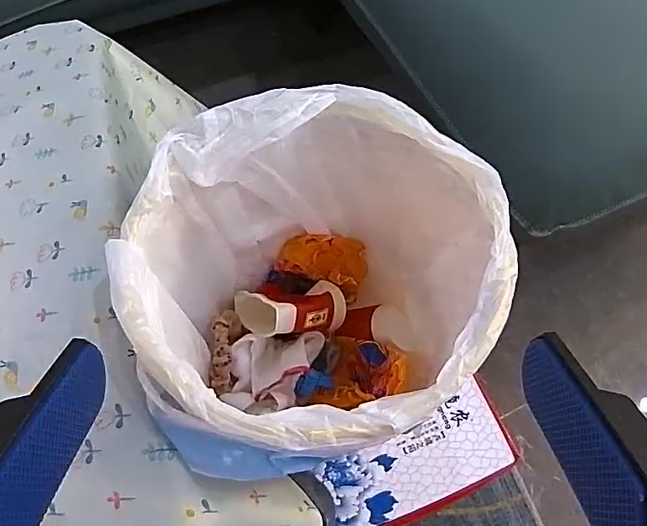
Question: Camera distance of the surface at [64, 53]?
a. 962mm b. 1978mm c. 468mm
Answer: c.

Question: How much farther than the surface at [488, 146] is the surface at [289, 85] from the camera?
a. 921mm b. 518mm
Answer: b.

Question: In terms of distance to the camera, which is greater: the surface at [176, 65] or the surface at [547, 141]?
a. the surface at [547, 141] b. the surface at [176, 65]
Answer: b.

